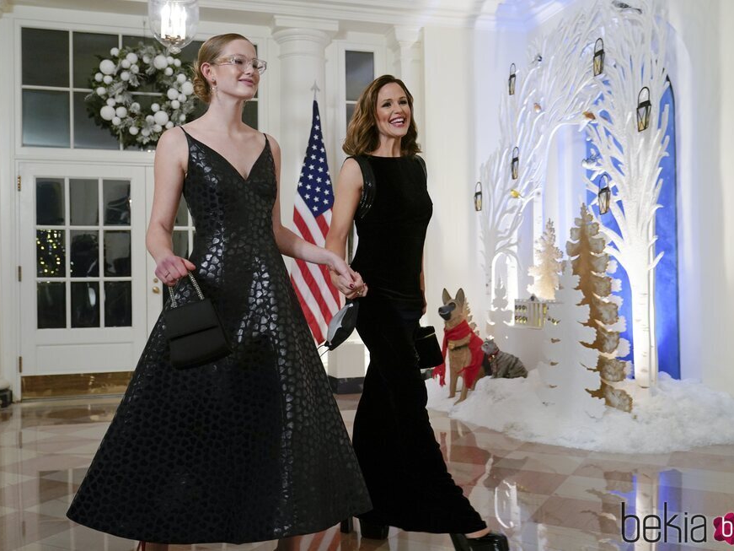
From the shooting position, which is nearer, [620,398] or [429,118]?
[620,398]

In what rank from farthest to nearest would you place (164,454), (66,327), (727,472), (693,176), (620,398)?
(66,327) > (693,176) > (620,398) > (727,472) > (164,454)

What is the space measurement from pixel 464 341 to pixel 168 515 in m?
3.80

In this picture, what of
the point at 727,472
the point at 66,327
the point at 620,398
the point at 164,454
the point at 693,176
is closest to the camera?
the point at 164,454

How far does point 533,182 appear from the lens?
229 inches

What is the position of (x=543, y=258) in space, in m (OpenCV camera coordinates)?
(1.23, -0.12, 5.35)

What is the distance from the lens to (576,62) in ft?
17.2

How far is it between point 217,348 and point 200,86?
0.76 metres

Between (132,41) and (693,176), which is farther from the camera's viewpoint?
(132,41)

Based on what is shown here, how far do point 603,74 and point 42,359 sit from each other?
4.91 metres

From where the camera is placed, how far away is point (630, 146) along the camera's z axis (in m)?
4.84

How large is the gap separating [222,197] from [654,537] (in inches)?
75.5

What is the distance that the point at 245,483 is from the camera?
1.87 meters

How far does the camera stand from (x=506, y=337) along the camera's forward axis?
5.60 meters

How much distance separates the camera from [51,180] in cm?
642

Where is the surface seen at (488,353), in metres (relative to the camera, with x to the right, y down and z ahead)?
(0.88, 0.57, 5.53)

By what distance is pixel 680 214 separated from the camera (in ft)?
17.8

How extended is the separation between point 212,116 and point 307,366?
0.72m

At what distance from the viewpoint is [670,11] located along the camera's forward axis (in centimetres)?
550

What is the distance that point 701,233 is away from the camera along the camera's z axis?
5193 millimetres

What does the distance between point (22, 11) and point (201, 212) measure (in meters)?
5.33

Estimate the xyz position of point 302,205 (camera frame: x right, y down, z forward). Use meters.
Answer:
(-0.54, -0.59, 6.41)

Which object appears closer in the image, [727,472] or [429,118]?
[727,472]
